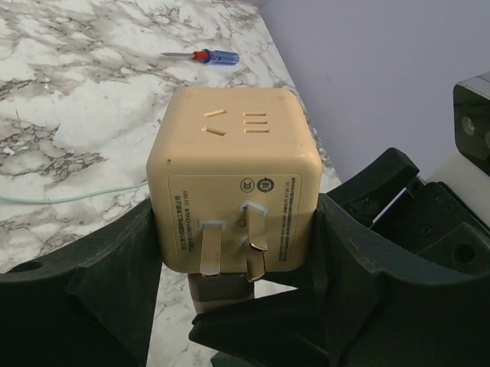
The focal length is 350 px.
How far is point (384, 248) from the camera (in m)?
0.09
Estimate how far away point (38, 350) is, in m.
0.06
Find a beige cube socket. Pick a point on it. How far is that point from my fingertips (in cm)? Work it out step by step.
Where the fingertips would meet: pixel (240, 201), depth ≈ 14.9 cm
Beige cube socket: pixel (236, 168), depth ≈ 10.8 cm
Forward = object depth − fingertip depth = 10.8 − 14.9 = -4.1 cm
Right of the fingertips ≈ 0.1 cm
Down from the fingertips ≈ -1.5 cm
Distance = √(forward² + right² + down²) = √((-4.1)² + 0.1² + (-1.5)²) = 4.4 cm
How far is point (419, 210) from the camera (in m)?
0.17
